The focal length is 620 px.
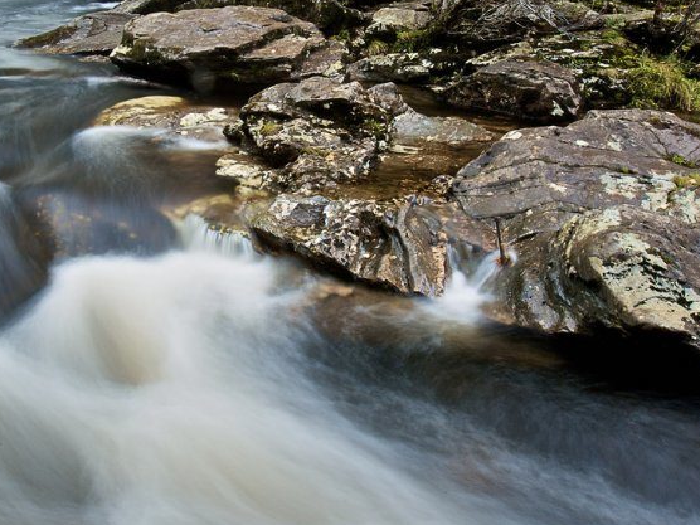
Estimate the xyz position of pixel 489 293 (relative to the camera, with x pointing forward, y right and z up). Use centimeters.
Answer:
(438, 89, -18)

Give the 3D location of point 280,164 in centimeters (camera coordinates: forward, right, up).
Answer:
(567, -66, 92)

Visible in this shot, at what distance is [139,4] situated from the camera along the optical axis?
1019cm

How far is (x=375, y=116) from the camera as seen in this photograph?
609cm

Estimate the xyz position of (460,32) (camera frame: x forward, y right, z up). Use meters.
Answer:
(8.17, 1.42, 3.05)

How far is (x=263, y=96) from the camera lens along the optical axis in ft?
20.6

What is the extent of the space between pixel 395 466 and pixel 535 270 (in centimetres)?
155

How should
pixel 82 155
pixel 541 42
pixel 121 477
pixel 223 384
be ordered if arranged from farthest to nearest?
pixel 541 42, pixel 82 155, pixel 223 384, pixel 121 477

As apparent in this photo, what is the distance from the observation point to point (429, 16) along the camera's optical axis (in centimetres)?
844

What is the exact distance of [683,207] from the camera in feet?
15.1

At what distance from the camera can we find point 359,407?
4021mm

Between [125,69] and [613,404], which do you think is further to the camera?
[125,69]

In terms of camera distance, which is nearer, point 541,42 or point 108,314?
point 108,314

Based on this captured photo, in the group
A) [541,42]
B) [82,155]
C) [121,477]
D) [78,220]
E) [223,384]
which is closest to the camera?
[121,477]

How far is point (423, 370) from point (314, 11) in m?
6.55

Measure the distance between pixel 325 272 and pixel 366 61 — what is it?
4.26 metres

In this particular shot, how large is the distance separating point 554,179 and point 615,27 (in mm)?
4245

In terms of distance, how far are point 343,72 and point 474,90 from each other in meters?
1.52

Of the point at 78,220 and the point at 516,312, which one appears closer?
the point at 516,312

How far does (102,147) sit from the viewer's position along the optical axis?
6.27m

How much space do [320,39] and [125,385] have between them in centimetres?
558

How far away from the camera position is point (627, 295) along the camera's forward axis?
370cm

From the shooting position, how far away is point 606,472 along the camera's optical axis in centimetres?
362
